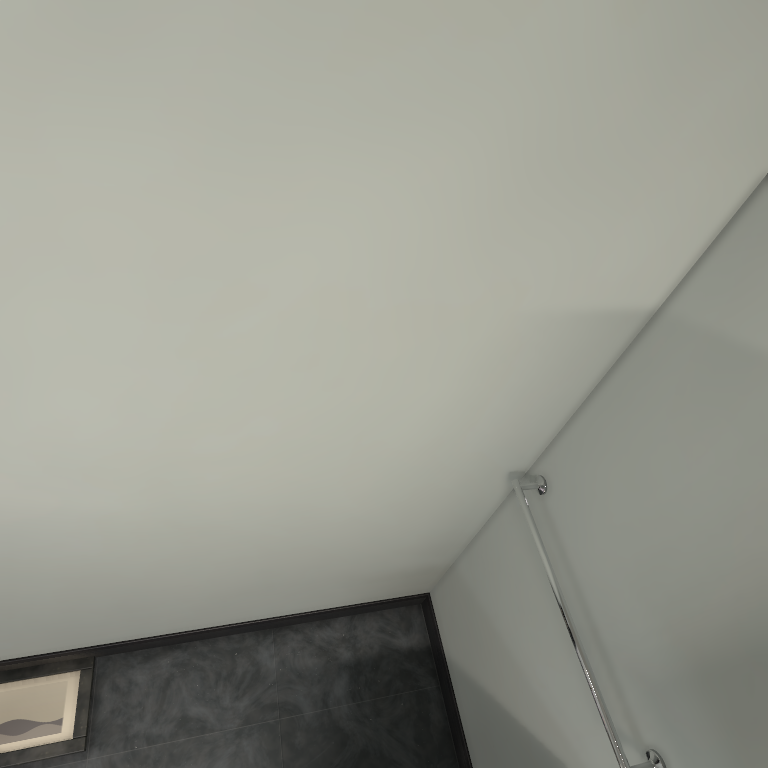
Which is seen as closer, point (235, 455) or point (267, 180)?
point (267, 180)

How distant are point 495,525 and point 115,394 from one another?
43.99 inches

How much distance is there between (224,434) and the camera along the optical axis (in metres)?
0.974

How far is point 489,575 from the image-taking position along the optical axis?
5.305ft

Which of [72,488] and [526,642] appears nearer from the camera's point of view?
[72,488]

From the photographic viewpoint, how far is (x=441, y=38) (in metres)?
0.517

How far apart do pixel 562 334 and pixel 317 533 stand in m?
0.845

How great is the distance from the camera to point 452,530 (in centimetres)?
162.1

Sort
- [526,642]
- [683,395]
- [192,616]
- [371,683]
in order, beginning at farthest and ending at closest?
[371,683]
[192,616]
[526,642]
[683,395]

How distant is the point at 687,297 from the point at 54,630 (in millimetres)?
1880

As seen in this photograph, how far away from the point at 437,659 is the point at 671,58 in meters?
2.031

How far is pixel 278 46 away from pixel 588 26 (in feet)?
1.010

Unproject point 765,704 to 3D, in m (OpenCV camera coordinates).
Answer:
(0.552, 0.463, 0.775)

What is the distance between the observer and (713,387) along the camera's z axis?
0.836 meters

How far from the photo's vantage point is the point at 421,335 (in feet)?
2.834

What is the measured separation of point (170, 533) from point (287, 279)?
2.666ft

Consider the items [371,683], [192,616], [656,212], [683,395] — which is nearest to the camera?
[656,212]

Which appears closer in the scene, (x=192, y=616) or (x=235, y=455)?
(x=235, y=455)

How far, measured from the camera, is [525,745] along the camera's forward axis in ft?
4.762

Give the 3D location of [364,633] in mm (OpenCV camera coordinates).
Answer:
(-76, 973, 2090)

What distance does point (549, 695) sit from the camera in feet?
4.350

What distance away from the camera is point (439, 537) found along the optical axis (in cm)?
164.7

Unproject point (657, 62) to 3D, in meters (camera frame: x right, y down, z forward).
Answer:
(0.296, -0.348, 0.580)
